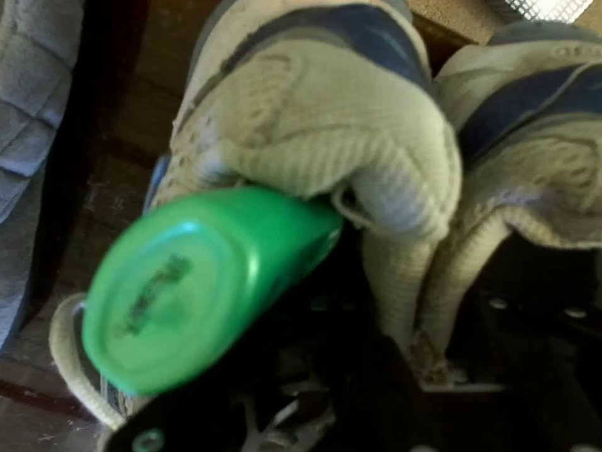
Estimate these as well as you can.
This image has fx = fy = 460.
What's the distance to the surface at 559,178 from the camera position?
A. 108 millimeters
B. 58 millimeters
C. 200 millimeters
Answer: A
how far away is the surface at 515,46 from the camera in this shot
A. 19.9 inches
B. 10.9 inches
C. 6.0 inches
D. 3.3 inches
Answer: C
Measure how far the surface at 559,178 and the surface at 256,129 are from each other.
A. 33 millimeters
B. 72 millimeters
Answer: B
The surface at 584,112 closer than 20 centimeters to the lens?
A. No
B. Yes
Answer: B
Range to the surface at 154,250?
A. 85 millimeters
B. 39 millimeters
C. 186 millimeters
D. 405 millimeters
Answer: A
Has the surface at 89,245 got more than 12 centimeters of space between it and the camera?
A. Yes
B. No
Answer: A
